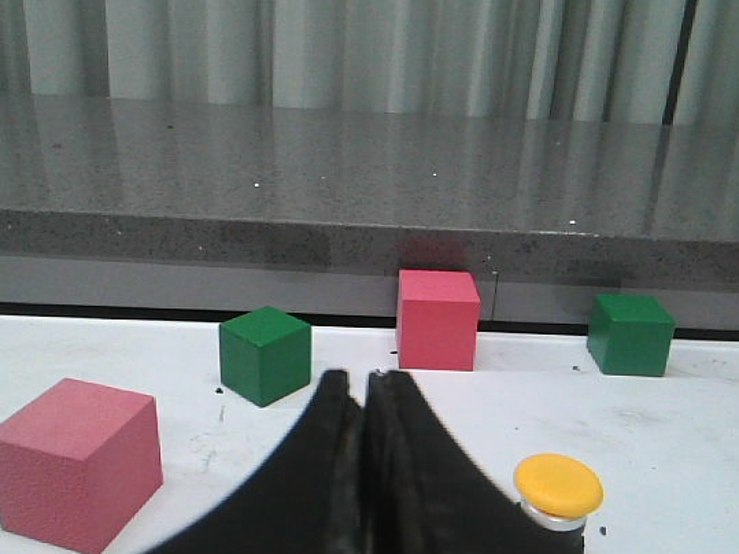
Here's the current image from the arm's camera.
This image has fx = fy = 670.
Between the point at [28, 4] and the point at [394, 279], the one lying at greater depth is the point at [28, 4].
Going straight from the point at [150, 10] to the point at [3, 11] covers 25.0 cm.
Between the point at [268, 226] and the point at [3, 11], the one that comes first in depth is the point at [268, 226].
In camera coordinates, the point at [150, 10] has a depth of 102.6 cm.
